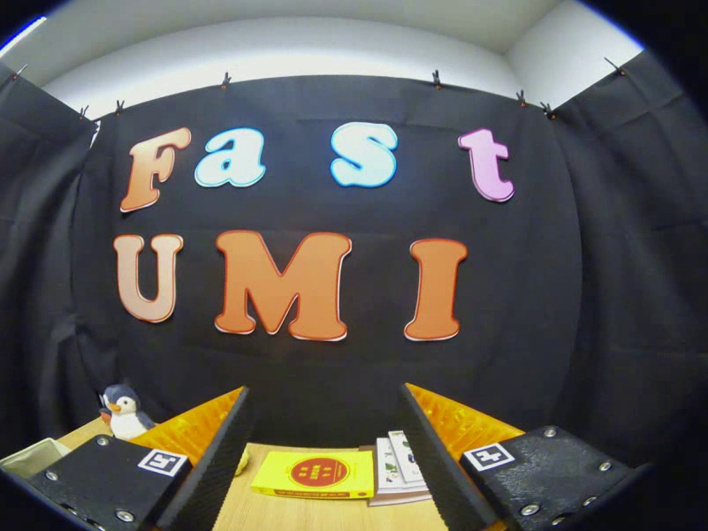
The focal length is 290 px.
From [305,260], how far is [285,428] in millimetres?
577

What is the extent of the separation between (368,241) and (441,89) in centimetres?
67.1

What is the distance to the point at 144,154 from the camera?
30.45 inches

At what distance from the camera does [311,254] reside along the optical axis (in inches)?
29.05

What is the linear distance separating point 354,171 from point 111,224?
87.6cm

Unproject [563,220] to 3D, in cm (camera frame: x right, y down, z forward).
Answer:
(70.0, -17.4, 77.0)

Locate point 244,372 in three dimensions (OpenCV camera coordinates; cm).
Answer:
(-30.6, 35.0, 73.0)

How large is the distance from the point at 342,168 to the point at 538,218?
2.039 feet

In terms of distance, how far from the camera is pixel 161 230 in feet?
2.476

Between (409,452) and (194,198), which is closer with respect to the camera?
(409,452)

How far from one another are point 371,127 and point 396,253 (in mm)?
429

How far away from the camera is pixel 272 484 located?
412 mm

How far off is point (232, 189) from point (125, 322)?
649 millimetres

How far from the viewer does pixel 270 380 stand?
728mm

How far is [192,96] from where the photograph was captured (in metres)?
0.790

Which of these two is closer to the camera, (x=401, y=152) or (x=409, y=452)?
(x=409, y=452)

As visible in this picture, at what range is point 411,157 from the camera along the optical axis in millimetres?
761

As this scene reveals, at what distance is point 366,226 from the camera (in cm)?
74.7

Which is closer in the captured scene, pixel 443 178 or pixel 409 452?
pixel 409 452

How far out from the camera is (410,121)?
2.526ft

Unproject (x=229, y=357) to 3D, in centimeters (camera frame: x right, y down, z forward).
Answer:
(-35.1, 30.1, 73.3)
